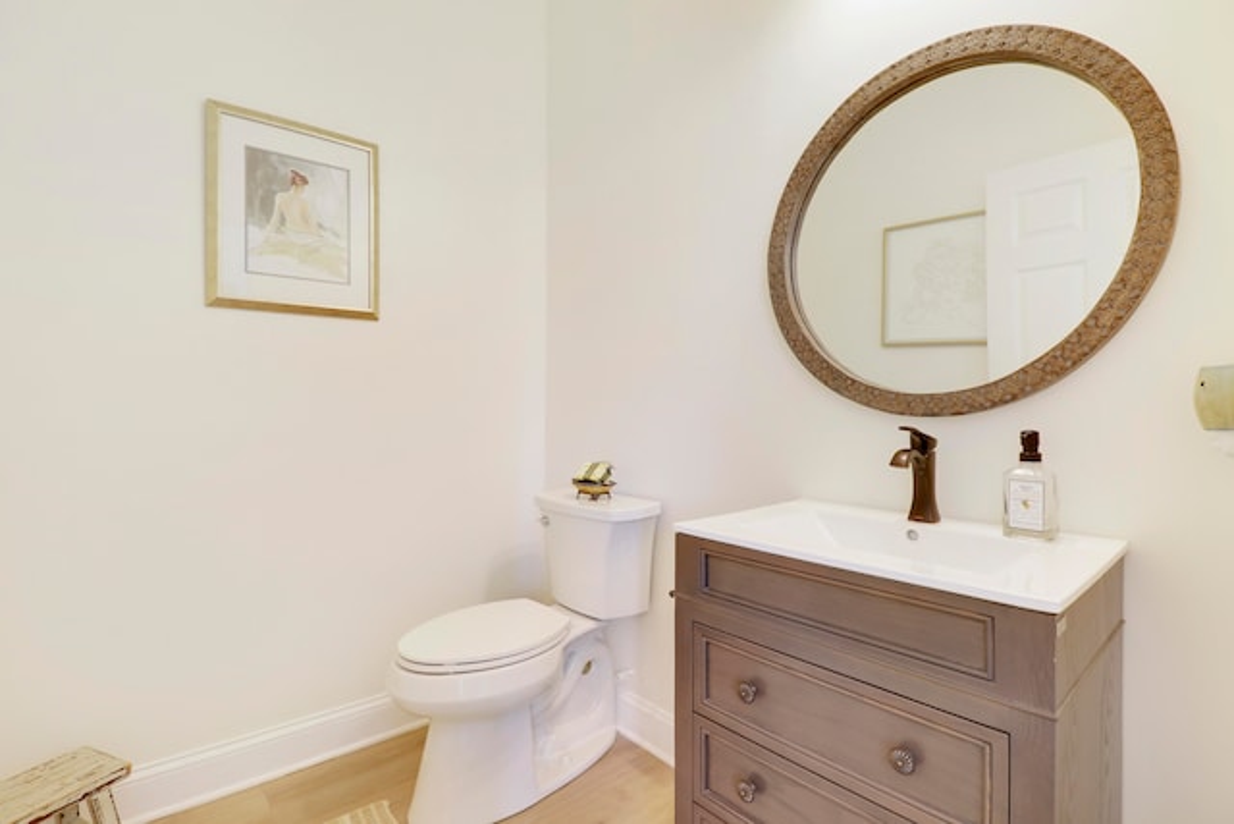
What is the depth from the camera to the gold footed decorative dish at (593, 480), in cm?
192.9
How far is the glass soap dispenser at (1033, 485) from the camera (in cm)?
110.8
